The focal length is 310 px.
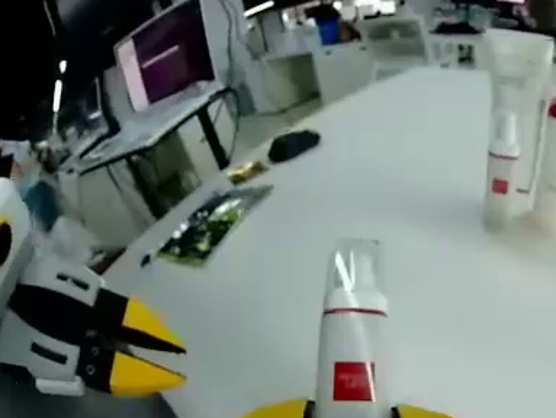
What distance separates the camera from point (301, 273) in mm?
287

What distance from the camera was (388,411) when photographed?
0.274ft

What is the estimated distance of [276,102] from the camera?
3.470 metres

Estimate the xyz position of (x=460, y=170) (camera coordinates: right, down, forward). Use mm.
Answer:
(230, -58, 346)

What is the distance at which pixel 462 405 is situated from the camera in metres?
0.136

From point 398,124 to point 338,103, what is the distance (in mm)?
259

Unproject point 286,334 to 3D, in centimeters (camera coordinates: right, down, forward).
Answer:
(0.4, 10.1, 23.5)

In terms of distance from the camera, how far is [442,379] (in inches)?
6.16

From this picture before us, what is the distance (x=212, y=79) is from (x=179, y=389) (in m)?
0.618

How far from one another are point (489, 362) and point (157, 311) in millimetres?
328

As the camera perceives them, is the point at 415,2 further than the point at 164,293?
Yes

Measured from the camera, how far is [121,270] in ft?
1.417

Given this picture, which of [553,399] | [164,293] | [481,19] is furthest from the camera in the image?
[481,19]

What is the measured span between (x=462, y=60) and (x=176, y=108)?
2.157m

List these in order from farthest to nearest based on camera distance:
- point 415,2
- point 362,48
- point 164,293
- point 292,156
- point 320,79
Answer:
point 415,2
point 320,79
point 362,48
point 292,156
point 164,293

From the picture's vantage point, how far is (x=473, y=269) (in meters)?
0.218

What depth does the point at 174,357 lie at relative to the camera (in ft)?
0.839

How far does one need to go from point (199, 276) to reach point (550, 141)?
37.7 centimetres

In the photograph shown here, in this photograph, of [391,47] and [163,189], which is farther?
[163,189]

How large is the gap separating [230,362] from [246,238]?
6.43 inches

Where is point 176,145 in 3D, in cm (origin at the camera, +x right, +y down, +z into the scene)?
(-66.6, -41.8, 189.3)

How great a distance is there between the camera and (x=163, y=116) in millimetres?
628
